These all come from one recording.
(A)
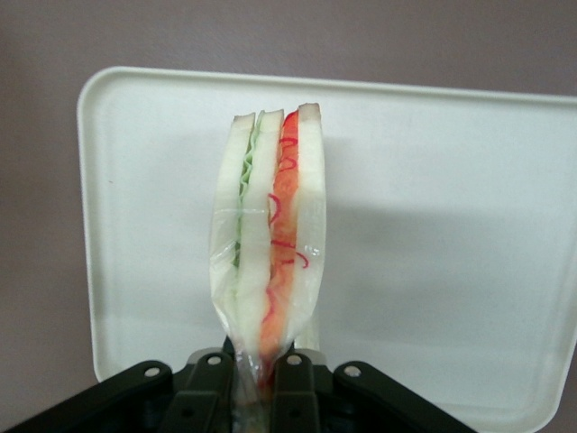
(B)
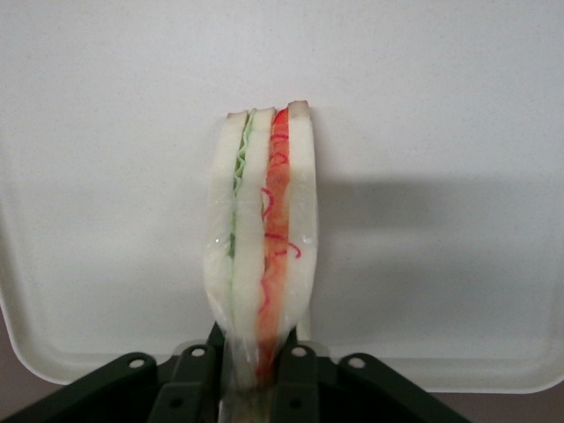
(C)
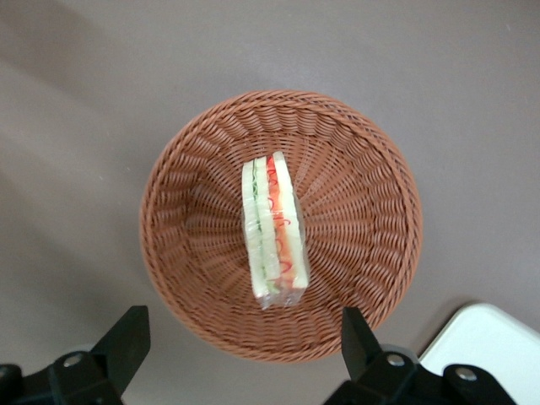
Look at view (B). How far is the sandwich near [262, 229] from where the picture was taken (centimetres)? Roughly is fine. 14 cm
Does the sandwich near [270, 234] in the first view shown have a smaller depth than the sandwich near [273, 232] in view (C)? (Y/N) Y
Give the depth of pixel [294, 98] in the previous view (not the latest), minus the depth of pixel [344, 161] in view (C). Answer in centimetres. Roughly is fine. -17 cm
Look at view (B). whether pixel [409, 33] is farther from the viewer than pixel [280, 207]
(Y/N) Y
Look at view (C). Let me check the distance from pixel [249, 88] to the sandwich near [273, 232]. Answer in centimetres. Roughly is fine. 18 cm
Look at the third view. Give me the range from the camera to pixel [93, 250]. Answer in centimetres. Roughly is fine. 40 cm
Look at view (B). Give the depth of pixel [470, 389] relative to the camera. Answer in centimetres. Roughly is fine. 23 cm
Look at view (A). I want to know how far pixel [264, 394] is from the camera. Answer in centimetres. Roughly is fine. 12 cm
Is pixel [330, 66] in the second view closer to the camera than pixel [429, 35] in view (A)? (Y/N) Y
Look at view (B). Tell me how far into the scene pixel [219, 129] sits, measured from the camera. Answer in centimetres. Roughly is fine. 20 cm
